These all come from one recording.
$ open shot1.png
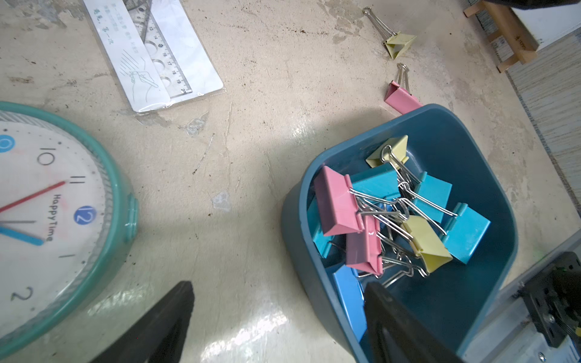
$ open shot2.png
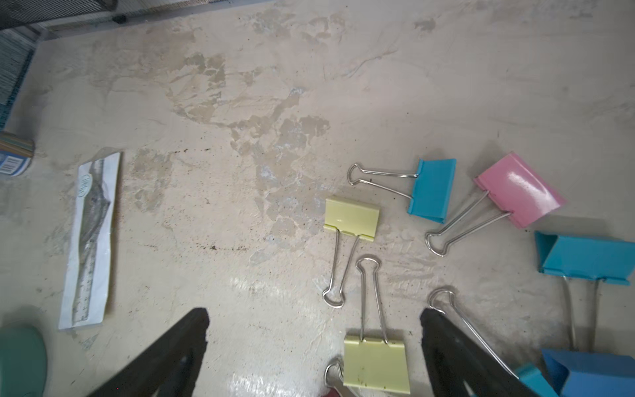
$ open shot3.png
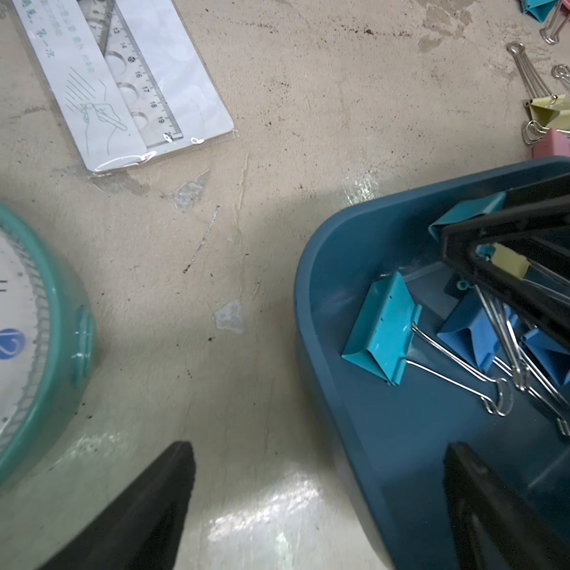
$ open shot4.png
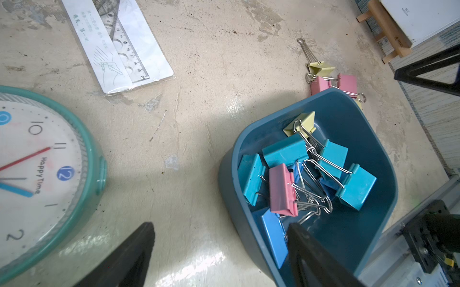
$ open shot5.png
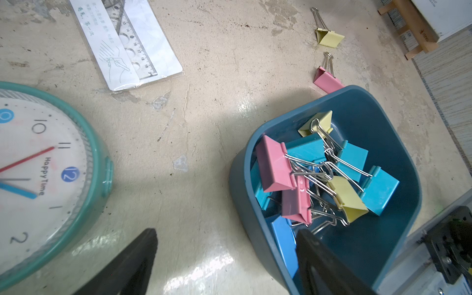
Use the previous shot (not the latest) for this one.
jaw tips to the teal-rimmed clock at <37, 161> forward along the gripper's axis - 0.029 meters
